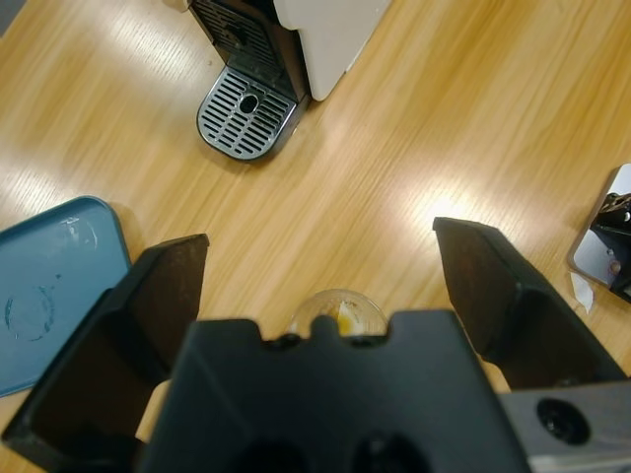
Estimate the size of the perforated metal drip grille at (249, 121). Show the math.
Real span ≈ 8.0 cm
Endpoints: (206, 97), (277, 137)
Apparent span = √((277 - 206)² + (137 - 97)²) = 81 px
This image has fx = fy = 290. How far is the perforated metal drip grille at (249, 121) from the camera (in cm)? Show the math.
Depth = focal length × real span / apparent span = 290 × 8.0 / 81 = 28.6 cm
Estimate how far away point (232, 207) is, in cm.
29.4
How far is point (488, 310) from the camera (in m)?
0.09
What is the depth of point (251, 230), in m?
0.29
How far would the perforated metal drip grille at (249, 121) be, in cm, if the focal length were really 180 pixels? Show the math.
Depth = focal length × real span / apparent span = 180 × 8.0 / 81 = 17.8 cm
